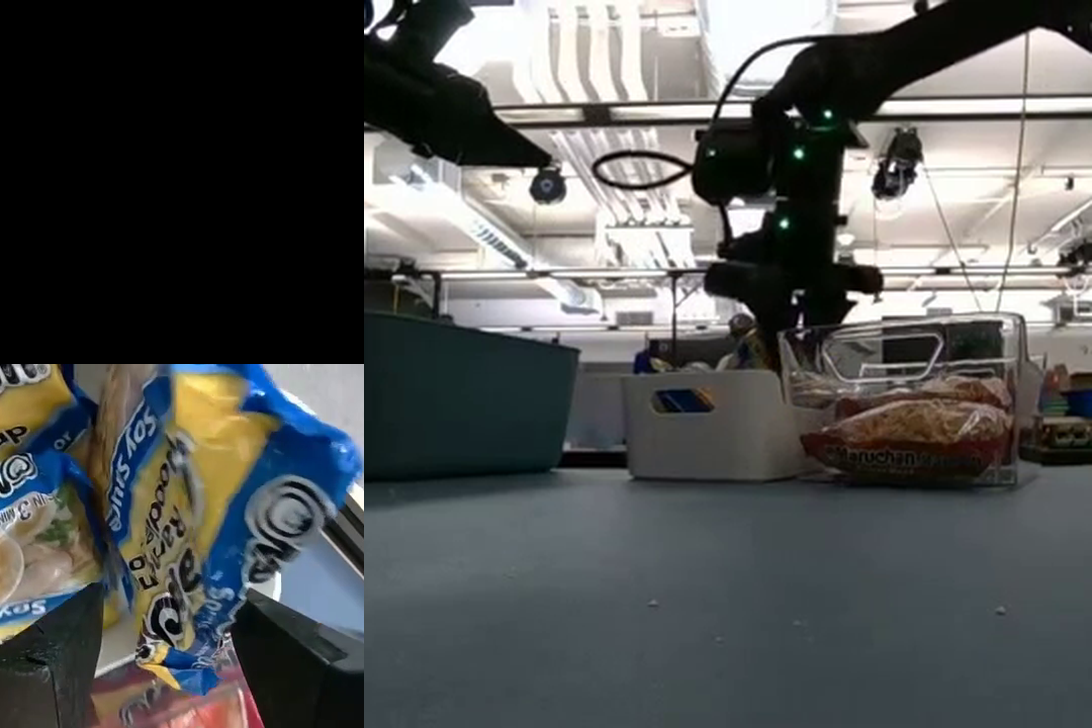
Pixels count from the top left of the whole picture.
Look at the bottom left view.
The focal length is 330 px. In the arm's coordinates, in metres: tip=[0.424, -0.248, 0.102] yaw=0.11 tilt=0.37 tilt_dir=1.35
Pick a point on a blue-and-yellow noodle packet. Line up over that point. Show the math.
Blue-and-yellow noodle packet: pixel (199, 536)
Going straight down, the gripper lands at: (174, 599)
Offset right in the image: about -0.003 m
Offset up in the image: about 0.020 m
Image right, in the arm's axes = (cos(yaw), sin(yaw)) = (cos(0.11), sin(0.11)) = (0.994, 0.110)
Image up, in the arm's axes = (-sin(yaw), cos(yaw)) = (-0.110, 0.994)
Move = offset right * image right + offset up * image up = -0.003 * (0.994, 0.110) + 0.020 * (-0.110, 0.994) = (-0.005, 0.020) m
New position = tip + move = (0.424, -0.248) + (-0.005, 0.020) = (0.419, -0.228) m
Distance to move = sqrt((-0.005)^2 + 0.020^2) = 0.021 m
Already lined up (within 0.02 m)? 0.021 >= 0.02, so no
